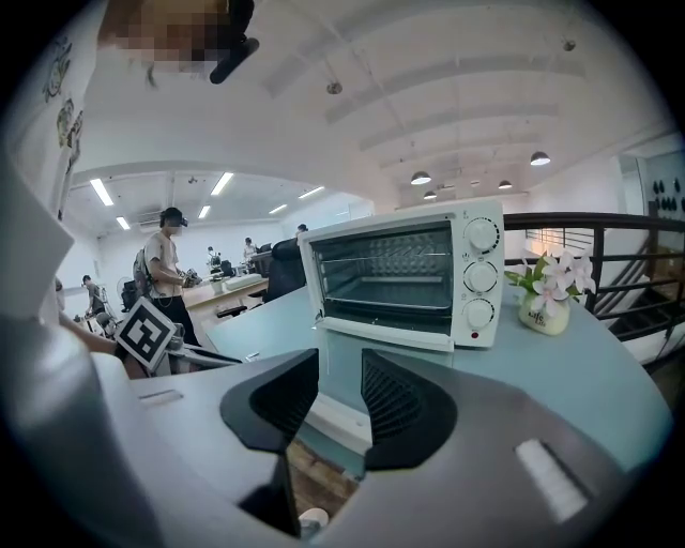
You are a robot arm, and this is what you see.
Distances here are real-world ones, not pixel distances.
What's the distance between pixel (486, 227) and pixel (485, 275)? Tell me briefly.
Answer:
It's about 71 mm.
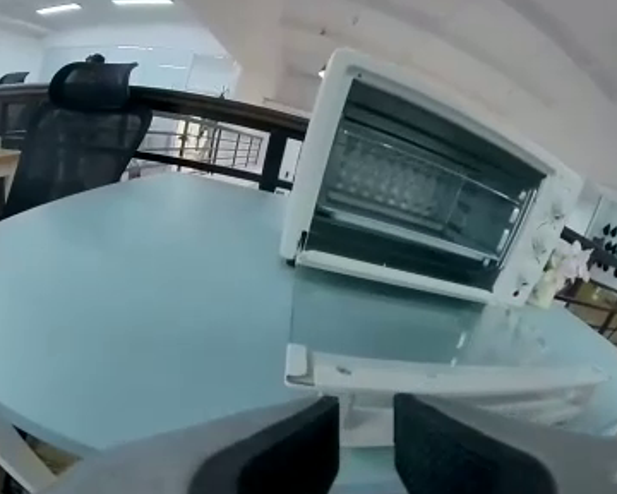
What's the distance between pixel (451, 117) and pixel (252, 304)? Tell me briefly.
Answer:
It's about 308 mm.
